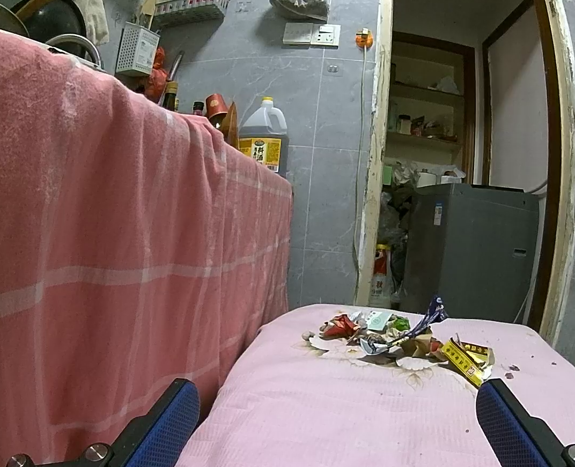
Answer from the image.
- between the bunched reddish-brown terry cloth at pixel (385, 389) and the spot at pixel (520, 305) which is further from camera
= Not in the image.
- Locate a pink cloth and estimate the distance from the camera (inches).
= (348, 462), 7.5 inches
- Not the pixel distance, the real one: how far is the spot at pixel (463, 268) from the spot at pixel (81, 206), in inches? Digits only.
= 53.0
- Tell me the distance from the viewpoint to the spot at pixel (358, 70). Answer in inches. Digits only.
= 34.7
